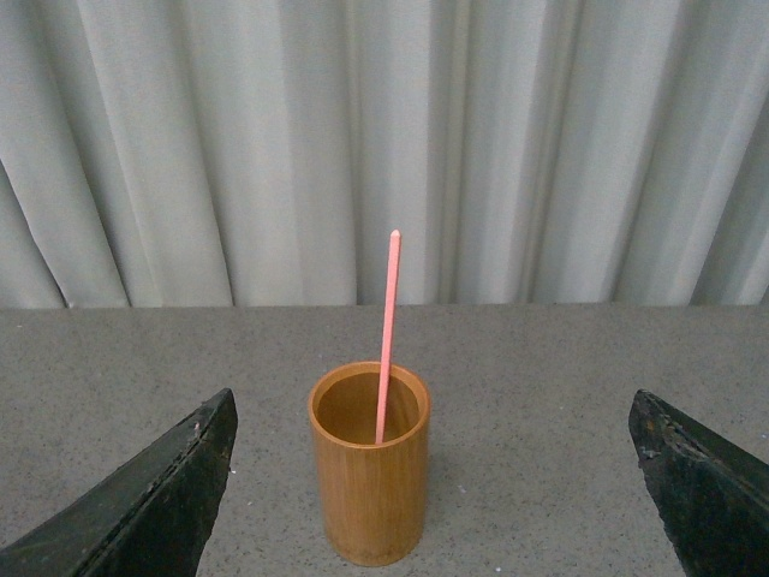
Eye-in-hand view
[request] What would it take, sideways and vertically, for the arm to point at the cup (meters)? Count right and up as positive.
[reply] -0.016, -0.182
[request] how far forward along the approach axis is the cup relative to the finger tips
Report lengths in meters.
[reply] 0.123
